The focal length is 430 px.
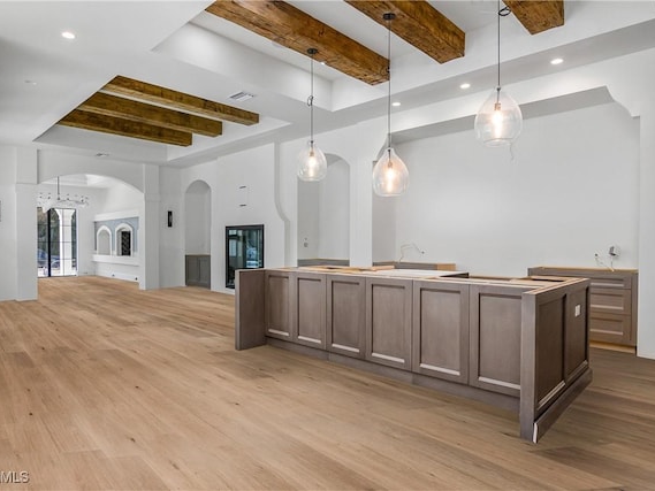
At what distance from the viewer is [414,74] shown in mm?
5394

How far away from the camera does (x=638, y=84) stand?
4522mm

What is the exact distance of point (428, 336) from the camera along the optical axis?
11.5 feet

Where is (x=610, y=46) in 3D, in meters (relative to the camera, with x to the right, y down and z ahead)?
(2.84, -2.00, 4.37)

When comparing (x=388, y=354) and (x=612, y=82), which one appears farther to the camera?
(x=612, y=82)

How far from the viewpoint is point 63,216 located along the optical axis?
49.2 ft

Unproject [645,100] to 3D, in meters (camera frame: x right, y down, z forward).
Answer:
(3.27, -1.50, 4.49)

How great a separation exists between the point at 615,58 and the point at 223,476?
5397mm

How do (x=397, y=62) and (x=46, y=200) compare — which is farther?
(x=46, y=200)

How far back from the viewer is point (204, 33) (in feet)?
15.6

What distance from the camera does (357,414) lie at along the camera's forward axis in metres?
3.03

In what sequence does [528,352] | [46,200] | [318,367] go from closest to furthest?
[528,352], [318,367], [46,200]

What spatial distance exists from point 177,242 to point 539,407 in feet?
32.8

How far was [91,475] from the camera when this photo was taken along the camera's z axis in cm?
219

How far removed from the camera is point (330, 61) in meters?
5.03

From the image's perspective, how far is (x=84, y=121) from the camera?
7434 mm

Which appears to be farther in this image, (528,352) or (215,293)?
(215,293)

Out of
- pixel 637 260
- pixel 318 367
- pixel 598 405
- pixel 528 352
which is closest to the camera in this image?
pixel 528 352

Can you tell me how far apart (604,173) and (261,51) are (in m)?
4.45

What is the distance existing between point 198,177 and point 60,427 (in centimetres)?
859

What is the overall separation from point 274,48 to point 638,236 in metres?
4.80

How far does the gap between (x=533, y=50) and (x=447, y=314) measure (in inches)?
118

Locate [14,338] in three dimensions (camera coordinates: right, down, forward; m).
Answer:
(-3.88, 1.16, 5.21)
